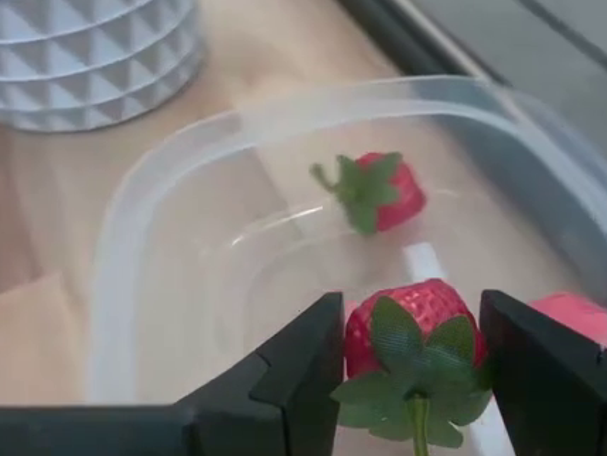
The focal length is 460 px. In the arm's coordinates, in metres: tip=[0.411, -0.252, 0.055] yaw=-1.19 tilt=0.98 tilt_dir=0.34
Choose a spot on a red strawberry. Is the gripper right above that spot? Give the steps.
Red strawberry: at (375, 191)
Going straight down, the gripper lands at: (413, 308)
Error right in the picture ≈ -0.006 m
Error up in the picture ≈ 0.062 m
Picture right, in the arm's axes = (cos(yaw), sin(yaw)) = (cos(-1.19), sin(-1.19)) = (0.372, -0.928)
Picture up, in the arm's axes = (-sin(yaw), cos(yaw)) = (0.928, 0.372)
Move = error right × picture right + error up × picture up = -0.006 × (0.372, -0.928) + 0.062 × (0.928, 0.372) = (0.055, 0.029) m
Goal = tip + move = (0.411, -0.252) + (0.055, 0.029) = (0.466, -0.223) m
Distance to move = √(0.055² + 0.029²) = 0.062 m
Lined up (within 0.02 m)? 0.062 ≥ 0.02, so no
